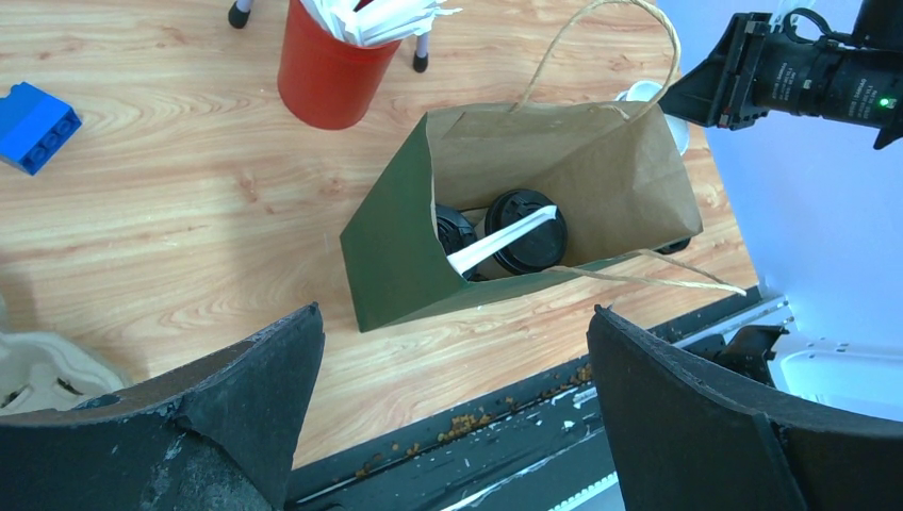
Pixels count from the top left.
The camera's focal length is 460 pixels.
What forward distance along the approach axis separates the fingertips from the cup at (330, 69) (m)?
0.326
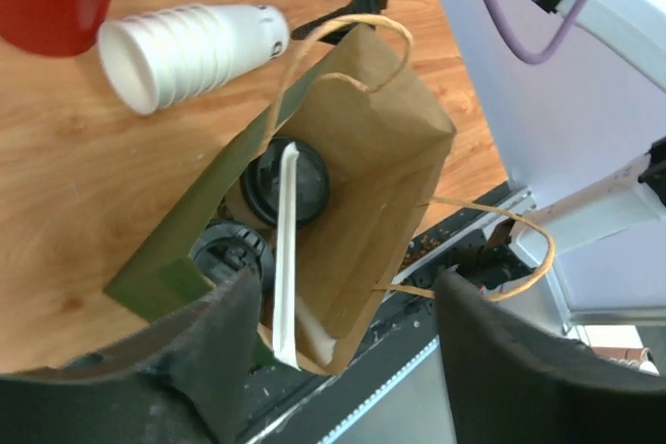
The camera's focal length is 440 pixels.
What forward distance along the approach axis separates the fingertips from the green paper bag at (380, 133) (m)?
0.220
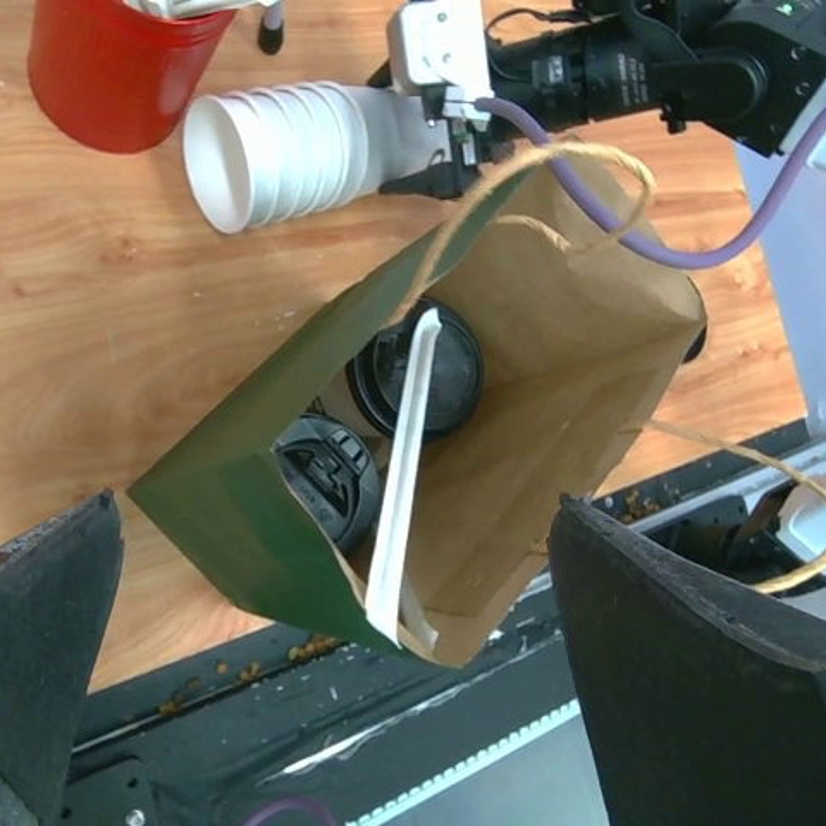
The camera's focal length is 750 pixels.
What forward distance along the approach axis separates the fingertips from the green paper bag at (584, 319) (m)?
0.221
